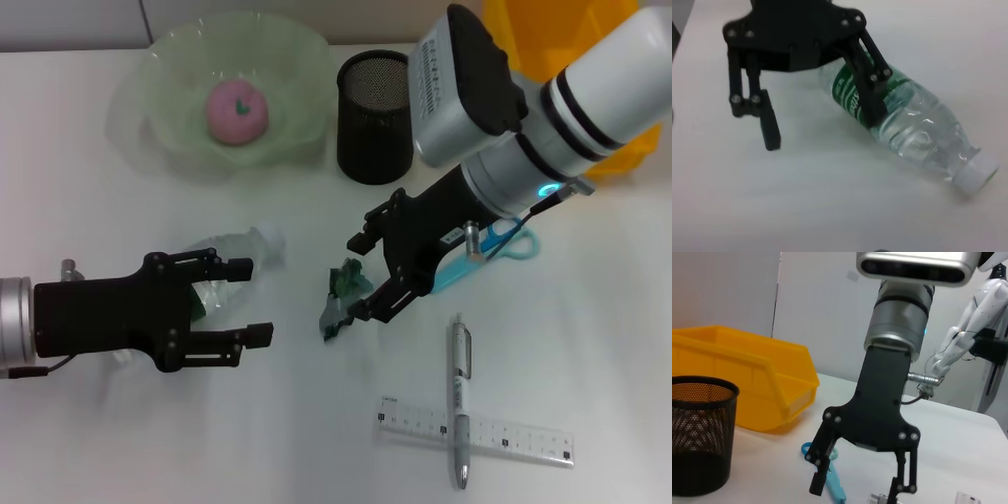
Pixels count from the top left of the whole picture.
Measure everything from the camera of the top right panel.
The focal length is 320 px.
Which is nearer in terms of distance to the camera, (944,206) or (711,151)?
(944,206)

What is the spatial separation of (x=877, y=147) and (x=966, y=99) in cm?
10.9

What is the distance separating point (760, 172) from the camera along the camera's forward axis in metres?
0.286

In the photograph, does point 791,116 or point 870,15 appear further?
point 870,15

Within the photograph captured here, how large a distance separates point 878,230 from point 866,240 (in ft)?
0.041

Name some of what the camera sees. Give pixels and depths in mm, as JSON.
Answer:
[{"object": "bottle", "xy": [903, 121], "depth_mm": 251}]

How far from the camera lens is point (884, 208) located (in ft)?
0.851

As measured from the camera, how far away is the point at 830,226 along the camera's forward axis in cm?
25.3

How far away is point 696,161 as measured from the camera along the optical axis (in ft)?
0.970

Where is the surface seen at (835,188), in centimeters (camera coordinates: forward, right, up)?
(27.2, -0.7, -5.3)

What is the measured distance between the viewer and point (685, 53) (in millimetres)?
393

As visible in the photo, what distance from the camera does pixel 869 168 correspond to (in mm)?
283

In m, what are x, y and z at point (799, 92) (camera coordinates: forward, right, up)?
(0.344, -0.047, 0.037)

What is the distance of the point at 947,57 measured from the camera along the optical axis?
0.365m

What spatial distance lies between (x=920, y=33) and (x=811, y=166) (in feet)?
0.726

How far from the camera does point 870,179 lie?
0.276 metres

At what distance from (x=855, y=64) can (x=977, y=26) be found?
0.868ft

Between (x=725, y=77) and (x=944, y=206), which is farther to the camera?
(x=725, y=77)
